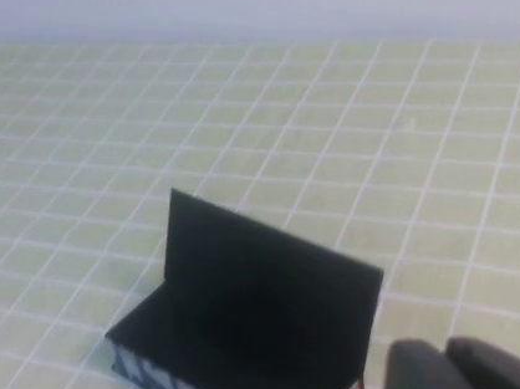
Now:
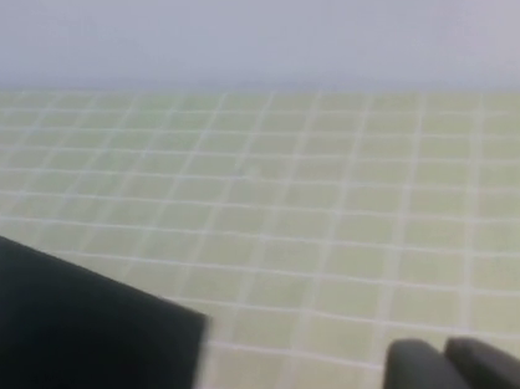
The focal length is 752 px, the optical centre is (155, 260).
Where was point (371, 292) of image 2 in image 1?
out of view
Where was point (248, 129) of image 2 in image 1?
[404, 79]
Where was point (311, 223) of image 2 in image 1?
[472, 176]
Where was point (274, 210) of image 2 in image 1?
[433, 163]
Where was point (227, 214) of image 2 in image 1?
[385, 167]
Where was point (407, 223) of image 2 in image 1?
out of view
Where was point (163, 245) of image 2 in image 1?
[323, 198]
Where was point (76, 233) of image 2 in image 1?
[238, 186]
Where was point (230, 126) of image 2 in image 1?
[386, 75]
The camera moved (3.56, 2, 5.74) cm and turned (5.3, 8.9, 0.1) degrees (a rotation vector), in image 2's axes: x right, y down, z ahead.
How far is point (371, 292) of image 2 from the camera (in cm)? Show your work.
In image 1: out of view, so can't triangulate
Depth ≈ 52.5 cm
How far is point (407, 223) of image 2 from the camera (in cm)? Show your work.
In image 1: out of view, so can't triangulate
Depth ≈ 58.2 cm
